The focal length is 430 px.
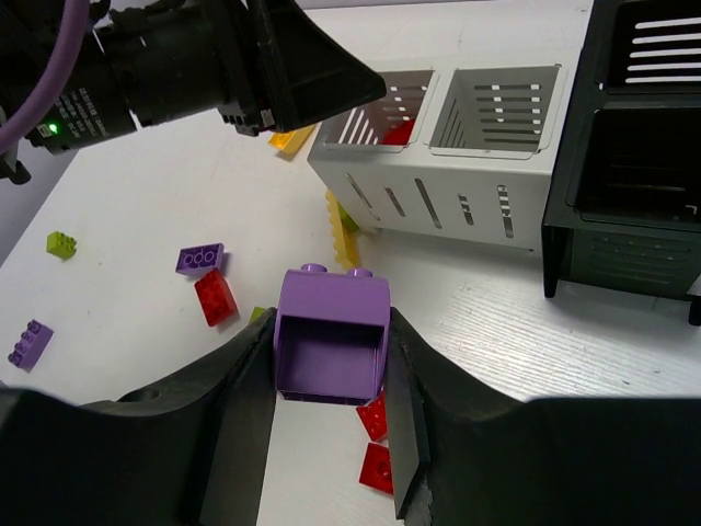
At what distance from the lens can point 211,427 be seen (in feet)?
0.227

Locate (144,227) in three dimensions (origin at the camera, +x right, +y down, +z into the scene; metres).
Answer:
(-0.302, -0.061, 0.622)

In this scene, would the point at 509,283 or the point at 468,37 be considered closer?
the point at 509,283

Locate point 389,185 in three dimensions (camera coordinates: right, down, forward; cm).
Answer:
(3.1, -6.8, 34.9)

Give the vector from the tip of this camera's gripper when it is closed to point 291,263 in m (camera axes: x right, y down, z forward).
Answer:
(-0.060, -0.023, 0.337)

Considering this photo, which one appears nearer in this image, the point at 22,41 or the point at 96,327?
the point at 22,41

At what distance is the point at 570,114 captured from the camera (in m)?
0.276

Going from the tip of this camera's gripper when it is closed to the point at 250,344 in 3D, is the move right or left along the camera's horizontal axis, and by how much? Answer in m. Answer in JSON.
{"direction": "left", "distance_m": 0.019}

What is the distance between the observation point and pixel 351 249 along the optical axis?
446mm

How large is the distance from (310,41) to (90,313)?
519 millimetres

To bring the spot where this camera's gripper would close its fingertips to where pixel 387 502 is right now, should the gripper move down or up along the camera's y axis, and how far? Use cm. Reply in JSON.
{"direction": "down", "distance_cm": 17.4}

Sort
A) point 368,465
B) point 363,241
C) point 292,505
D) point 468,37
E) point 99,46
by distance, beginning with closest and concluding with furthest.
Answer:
1. point 99,46
2. point 368,465
3. point 292,505
4. point 363,241
5. point 468,37

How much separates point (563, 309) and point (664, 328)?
70 mm

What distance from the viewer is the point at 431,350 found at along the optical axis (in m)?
0.104

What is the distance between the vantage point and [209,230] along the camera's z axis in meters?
0.562

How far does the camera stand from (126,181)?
689 millimetres

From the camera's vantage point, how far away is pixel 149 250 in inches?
23.46

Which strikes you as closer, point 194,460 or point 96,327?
point 194,460

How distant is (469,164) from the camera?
0.291 m

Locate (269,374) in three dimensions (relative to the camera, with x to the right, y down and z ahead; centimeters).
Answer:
(-2.2, 2.9, 11.9)

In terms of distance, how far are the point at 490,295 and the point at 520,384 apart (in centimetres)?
8.0

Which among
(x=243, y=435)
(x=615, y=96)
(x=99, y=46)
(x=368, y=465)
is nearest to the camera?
(x=243, y=435)

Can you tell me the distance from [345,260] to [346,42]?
361mm

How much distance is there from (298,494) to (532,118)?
0.379 meters

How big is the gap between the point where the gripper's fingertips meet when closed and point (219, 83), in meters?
0.175

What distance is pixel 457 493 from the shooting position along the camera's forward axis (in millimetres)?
56

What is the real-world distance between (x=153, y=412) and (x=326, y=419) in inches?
14.14
